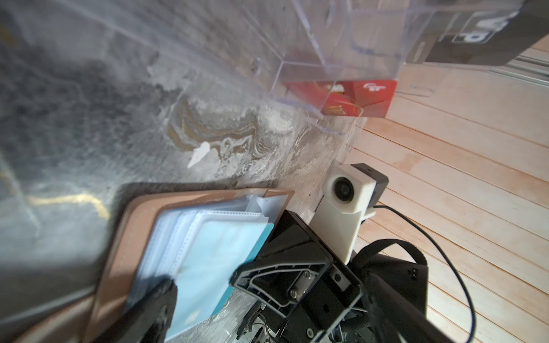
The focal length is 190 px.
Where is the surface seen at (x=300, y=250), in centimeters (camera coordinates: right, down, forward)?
(2.7, 5.8, 16.2)

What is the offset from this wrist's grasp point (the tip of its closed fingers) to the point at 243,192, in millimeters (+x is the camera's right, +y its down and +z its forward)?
(-16, -41, 34)

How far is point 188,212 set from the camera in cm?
8.3

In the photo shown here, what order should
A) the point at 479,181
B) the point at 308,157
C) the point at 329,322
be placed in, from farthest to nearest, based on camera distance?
the point at 479,181
the point at 308,157
the point at 329,322

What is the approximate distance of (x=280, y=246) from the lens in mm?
161

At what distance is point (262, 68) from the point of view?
9.0cm

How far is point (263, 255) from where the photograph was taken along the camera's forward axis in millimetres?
150

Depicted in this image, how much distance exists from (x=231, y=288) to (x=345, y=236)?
0.11 meters

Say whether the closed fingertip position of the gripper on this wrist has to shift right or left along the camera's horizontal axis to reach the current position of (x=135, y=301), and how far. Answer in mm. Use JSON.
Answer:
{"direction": "left", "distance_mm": 58}

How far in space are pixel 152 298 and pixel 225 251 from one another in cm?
4.5

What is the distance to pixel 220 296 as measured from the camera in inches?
5.72

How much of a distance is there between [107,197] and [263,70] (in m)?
0.08

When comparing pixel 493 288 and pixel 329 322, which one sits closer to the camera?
pixel 329 322

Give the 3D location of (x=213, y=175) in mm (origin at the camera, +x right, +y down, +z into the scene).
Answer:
(-28, -1, 97)

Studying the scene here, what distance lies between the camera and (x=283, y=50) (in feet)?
0.32

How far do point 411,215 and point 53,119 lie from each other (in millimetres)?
794

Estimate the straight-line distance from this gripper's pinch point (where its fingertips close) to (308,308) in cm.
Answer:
10.5

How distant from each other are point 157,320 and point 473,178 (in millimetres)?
806

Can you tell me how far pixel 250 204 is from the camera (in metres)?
0.13

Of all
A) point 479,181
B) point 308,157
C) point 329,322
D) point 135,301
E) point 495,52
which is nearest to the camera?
point 135,301

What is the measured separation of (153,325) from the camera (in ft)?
0.26

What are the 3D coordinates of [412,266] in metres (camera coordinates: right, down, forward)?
(0.153, 0.089, 0.205)

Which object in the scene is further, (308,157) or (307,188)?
(307,188)

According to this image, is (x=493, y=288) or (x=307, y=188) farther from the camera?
(x=493, y=288)

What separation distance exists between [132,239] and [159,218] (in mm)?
11

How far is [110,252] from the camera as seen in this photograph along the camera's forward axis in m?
0.07

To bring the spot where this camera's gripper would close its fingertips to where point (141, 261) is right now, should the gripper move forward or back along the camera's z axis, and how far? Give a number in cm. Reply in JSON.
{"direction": "back", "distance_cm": 1.7}
